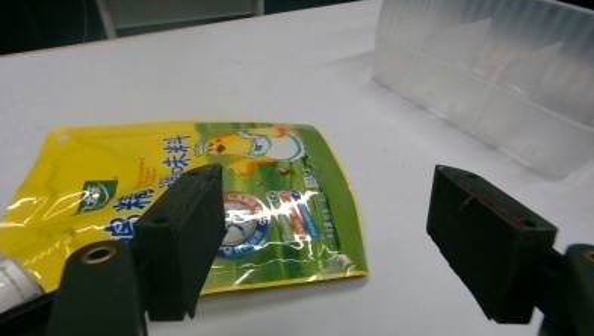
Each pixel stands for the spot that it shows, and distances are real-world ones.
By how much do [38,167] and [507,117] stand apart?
349 mm

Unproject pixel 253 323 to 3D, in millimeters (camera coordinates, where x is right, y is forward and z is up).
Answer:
(-22, 165, -78)

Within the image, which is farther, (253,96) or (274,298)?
(253,96)

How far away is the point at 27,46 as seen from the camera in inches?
51.07

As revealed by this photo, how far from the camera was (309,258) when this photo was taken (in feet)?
0.59

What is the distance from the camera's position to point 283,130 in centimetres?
25.9

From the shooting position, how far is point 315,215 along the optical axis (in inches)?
7.74

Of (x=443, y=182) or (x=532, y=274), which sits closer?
(x=532, y=274)

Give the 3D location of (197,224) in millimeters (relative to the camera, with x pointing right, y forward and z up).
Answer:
(-24, 78, -14)

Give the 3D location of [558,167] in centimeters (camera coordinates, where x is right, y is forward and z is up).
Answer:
(20.5, 25.6, 0.1)

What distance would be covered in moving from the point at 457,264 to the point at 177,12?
1797 mm

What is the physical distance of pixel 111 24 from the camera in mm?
1437

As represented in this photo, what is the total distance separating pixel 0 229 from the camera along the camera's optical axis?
0.18 m

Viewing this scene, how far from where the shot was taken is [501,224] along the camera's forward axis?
0.07 m

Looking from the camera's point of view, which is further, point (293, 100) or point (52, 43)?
point (52, 43)

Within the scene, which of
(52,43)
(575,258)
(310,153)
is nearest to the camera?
(575,258)

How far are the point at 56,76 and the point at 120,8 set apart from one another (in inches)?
54.89

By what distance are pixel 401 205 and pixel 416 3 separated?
25.0 cm

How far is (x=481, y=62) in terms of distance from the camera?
38.7 centimetres

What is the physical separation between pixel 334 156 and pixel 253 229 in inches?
3.56

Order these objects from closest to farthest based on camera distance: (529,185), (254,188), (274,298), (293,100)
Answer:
(274,298)
(254,188)
(529,185)
(293,100)

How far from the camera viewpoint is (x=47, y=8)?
4.521 ft

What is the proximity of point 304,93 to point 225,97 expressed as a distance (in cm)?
8.0
